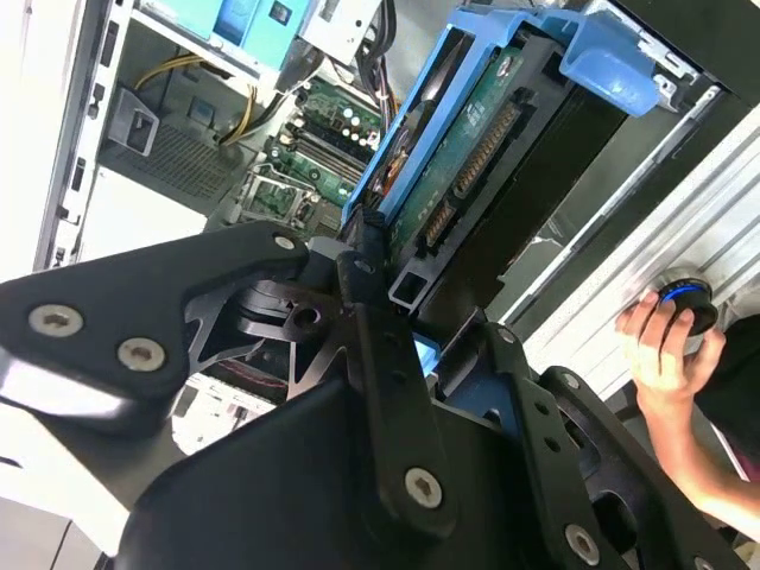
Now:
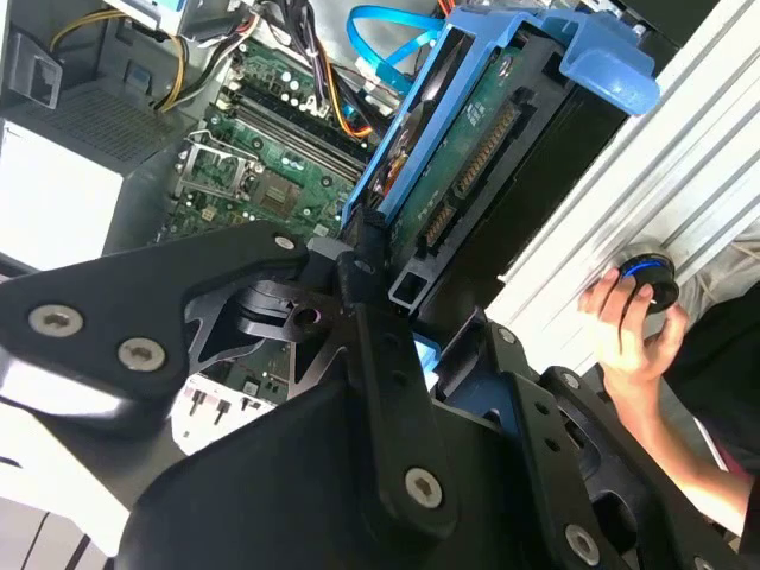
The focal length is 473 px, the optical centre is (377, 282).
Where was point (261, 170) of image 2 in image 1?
[317, 199]
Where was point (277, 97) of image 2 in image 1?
[337, 132]
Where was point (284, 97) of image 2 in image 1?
[345, 133]
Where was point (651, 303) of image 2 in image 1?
[691, 327]
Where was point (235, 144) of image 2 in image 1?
[293, 175]
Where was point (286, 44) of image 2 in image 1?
[349, 82]
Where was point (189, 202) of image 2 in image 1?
hidden
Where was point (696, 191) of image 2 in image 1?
[734, 219]
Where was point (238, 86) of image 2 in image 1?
[302, 122]
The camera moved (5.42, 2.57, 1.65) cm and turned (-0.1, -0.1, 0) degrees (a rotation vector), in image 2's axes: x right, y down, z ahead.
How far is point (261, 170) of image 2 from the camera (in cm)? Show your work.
Match in image 1: (317, 199)
Lens distortion: small
With the camera's turn undone = (317, 199) rotated by (0.1, 0.1, 0) degrees = (318, 198)
Disparity in x = 318 − 261 = 57 px
Pixels from centre = 318 − 377 = -59 px
Depth = (focal length × move right − pixels from centre × move ahead) / disparity = (473 × 5.42 − (-59) × 1.65) / 57 = (2563.66 − (-97.35)) / 57 = 2661.01 / 57 = 46.7 cm
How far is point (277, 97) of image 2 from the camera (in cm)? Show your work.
Match in image 1: (337, 132)
Lens distortion: small
With the camera's turn undone = (337, 132) rotated by (0.1, 0.1, 0) degrees = (338, 131)
Disparity in x = 338 − 277 = 61 px
Pixels from centre = 338 − 377 = -39 px
Depth = (focal length × move right − pixels from centre × move ahead) / disparity = (473 × 5.42 − (-39) × 1.65) / 61 = (2563.66 − (-64.35)) / 61 = 2628.01 / 61 = 43.1 cm
